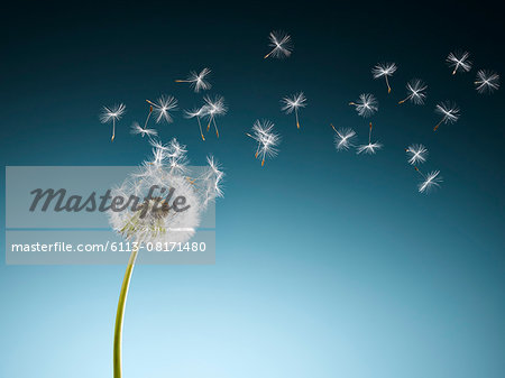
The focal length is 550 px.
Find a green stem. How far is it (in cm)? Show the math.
Pixel: (122, 312)
Endpoints: (115, 377), (134, 243)
Size in pixels = √((134 - 115)² + (377 - 243)²) = 135 px
True size ≈ 6.3 cm
Distance = focal length × true size / size in pixels = 550 × 6.3 / 135 = 25.7 cm
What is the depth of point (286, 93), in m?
0.354
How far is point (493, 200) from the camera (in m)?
0.361
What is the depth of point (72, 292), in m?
0.333
